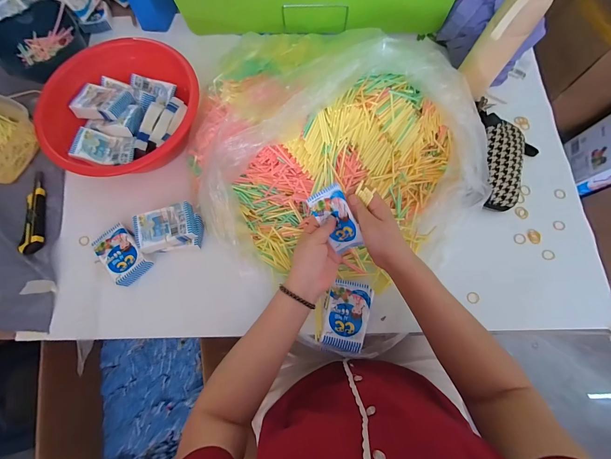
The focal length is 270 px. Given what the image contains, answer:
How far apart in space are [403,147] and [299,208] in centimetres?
22.3

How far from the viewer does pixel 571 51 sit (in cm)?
96.2

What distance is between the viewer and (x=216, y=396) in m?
0.34

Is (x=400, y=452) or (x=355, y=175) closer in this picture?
(x=400, y=452)

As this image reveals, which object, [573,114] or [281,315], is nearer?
[281,315]

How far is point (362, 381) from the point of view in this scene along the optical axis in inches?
15.08

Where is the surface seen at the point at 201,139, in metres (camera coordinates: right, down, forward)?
(-0.197, -0.171, 0.505)

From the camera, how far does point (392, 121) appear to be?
1.614 feet

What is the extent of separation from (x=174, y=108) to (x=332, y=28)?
407 millimetres

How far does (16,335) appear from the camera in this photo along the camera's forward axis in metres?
0.48

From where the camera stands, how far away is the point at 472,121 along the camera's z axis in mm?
448

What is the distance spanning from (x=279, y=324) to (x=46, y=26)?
915 millimetres

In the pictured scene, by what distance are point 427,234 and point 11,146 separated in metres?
0.91

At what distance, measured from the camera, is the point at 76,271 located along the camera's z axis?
519 millimetres

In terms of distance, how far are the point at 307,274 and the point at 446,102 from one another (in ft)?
1.25

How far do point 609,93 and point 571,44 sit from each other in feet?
0.83

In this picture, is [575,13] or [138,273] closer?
[138,273]

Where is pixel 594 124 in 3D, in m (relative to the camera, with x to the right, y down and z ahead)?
(1.142, -0.414, 1.046)

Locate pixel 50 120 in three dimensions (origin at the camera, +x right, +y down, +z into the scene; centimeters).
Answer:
(-49.5, -21.2, 51.5)

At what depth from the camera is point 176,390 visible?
2.311ft

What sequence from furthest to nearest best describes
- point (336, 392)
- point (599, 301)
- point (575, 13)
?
point (575, 13) → point (599, 301) → point (336, 392)

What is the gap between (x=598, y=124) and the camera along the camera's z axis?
1.03 metres

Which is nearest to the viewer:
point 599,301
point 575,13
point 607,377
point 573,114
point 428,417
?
point 428,417
